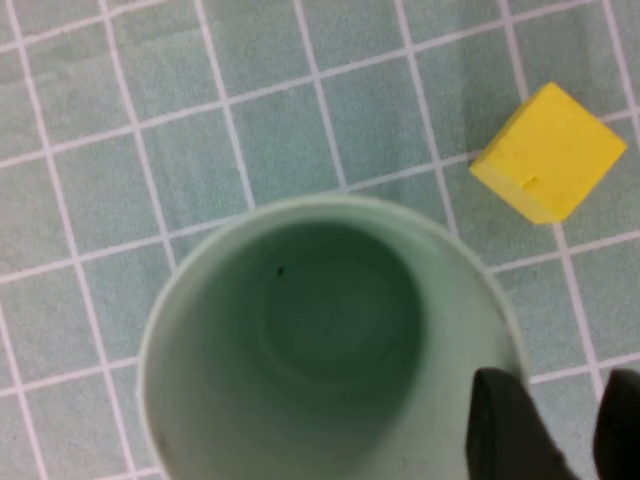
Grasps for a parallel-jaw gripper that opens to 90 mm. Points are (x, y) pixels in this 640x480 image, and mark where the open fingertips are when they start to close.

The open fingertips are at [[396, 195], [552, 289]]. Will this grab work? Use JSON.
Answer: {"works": false, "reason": "misses"}

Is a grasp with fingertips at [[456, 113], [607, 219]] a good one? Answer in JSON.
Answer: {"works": true}

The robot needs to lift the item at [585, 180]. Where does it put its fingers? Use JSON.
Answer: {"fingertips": [[478, 114], [593, 206]]}

